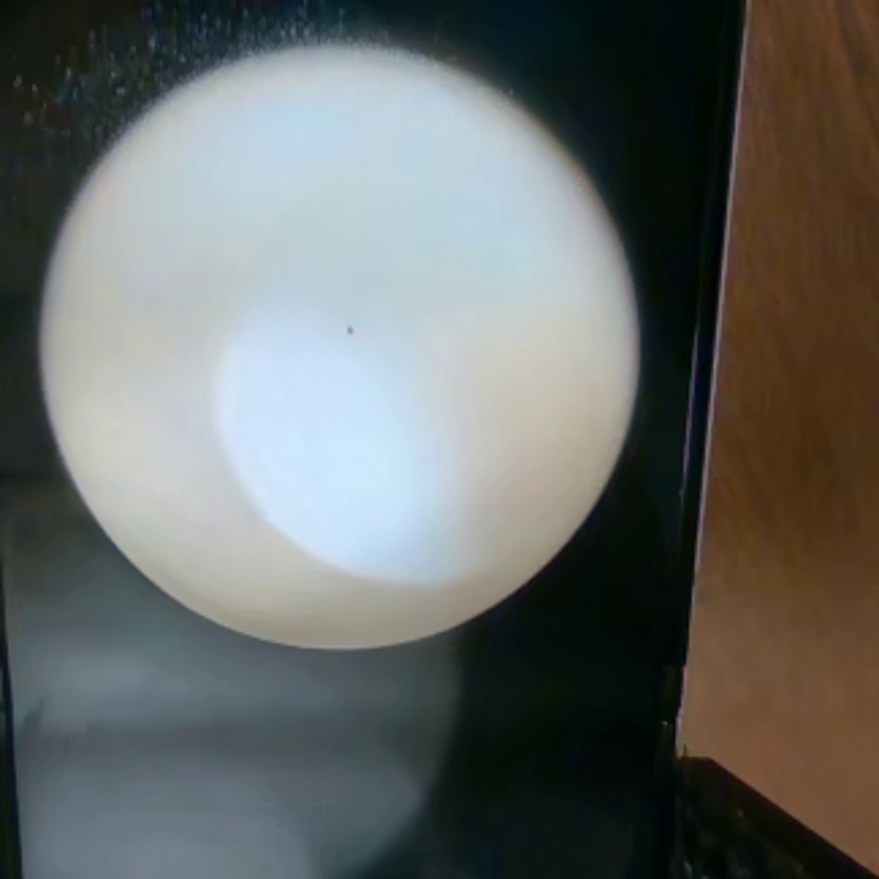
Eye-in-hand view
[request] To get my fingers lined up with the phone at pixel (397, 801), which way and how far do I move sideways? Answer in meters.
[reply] 0.006 right
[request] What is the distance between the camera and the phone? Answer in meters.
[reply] 0.089
